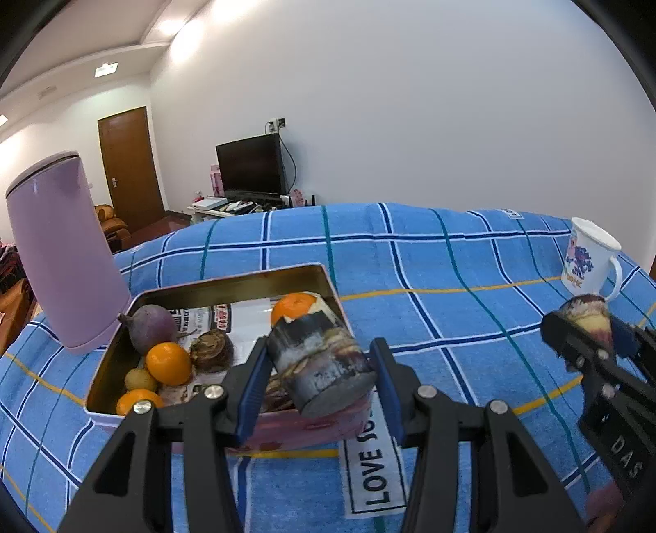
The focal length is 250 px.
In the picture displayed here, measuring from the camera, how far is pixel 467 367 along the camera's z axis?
16.6 cm

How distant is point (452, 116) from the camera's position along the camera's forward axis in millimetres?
875

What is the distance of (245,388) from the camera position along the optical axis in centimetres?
7.9

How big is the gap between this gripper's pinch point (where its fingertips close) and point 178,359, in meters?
0.12

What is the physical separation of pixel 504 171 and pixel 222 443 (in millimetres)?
1304

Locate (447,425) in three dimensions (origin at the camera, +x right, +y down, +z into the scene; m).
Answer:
(0.037, 0.043, 0.058)

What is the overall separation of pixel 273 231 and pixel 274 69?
5.711ft

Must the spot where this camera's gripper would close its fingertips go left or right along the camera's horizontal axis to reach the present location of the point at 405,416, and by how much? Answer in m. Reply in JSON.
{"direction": "right", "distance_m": 0.027}

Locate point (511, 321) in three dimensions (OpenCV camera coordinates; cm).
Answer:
(19.7, 4.2, 20.4)

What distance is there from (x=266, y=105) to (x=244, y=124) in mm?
313

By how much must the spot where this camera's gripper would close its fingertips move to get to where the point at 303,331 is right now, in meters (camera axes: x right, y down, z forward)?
(-0.007, -0.015, -0.032)

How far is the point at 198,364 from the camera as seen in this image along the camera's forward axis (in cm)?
17.5

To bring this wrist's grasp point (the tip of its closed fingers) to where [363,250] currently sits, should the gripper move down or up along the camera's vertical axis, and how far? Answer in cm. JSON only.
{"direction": "up", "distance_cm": 7.1}

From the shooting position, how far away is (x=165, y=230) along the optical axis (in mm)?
3041

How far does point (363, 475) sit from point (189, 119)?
3171mm

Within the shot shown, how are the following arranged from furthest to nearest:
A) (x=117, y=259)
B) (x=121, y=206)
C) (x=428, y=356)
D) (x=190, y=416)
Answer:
(x=121, y=206)
(x=117, y=259)
(x=428, y=356)
(x=190, y=416)

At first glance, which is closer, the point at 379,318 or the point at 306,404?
the point at 306,404

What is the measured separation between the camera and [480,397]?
0.14 m

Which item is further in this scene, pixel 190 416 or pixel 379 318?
pixel 379 318

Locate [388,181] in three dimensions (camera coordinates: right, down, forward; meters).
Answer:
(0.367, -0.545, 1.267)

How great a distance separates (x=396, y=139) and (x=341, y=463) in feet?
4.47

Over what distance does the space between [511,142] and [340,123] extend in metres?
0.94

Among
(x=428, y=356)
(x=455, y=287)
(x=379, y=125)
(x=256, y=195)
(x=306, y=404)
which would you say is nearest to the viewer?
(x=306, y=404)

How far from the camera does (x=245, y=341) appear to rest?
0.707ft

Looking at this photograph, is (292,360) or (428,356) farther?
(428,356)

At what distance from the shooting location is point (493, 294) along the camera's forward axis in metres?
0.24

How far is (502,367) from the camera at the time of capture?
0.16 metres
